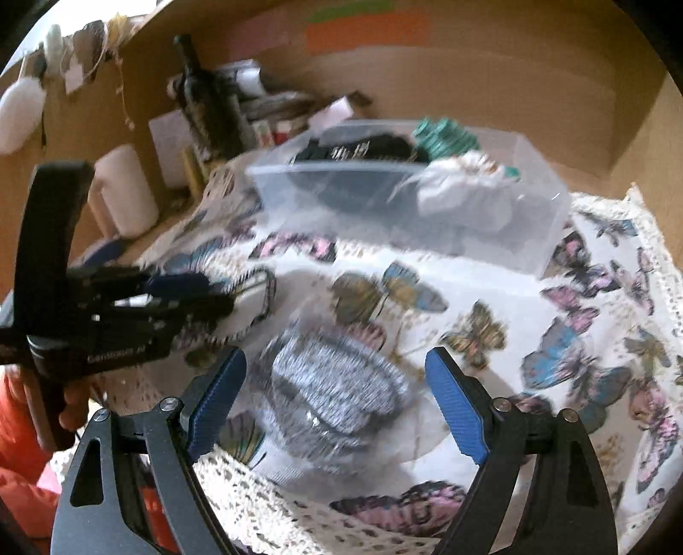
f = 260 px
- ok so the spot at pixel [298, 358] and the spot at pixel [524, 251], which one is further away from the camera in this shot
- the spot at pixel [524, 251]
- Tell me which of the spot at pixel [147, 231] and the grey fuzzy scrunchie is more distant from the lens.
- the spot at pixel [147, 231]
